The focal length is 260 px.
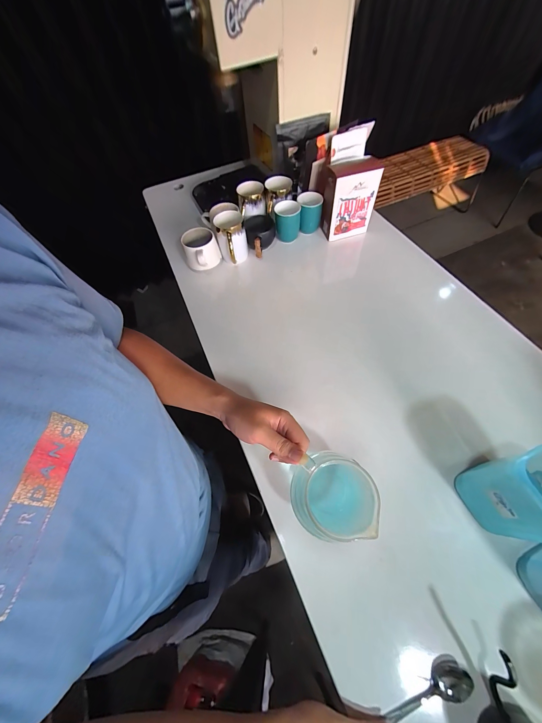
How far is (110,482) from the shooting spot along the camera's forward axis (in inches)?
8.33

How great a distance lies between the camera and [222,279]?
692 millimetres

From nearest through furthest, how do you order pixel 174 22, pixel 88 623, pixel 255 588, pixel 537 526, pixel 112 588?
pixel 88 623 < pixel 112 588 < pixel 537 526 < pixel 174 22 < pixel 255 588

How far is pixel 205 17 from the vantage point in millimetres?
460

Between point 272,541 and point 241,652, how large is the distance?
0.342m

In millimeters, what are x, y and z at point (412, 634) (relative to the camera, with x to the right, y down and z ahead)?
(177, 341, 328)

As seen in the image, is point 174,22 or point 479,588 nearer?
point 479,588

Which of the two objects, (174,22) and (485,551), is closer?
(485,551)

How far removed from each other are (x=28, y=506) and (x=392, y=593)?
0.427 m

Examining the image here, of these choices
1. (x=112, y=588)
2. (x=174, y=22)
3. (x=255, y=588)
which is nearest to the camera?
(x=112, y=588)

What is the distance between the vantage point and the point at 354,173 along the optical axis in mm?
579

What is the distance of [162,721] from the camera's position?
26.5cm

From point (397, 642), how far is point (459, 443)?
0.928 feet

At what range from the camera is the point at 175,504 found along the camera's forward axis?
300mm

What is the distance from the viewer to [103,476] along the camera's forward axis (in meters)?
0.205

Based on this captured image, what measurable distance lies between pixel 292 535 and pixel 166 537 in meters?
0.200

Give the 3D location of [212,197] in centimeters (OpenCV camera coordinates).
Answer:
(-17.4, -49.0, 78.2)

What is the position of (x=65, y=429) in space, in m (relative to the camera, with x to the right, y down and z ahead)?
(-0.138, 0.046, 0.176)

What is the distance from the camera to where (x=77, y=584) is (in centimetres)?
17.7

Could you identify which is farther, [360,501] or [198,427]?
[198,427]

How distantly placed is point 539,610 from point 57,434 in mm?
569

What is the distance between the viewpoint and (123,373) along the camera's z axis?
0.247m

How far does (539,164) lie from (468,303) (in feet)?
7.025
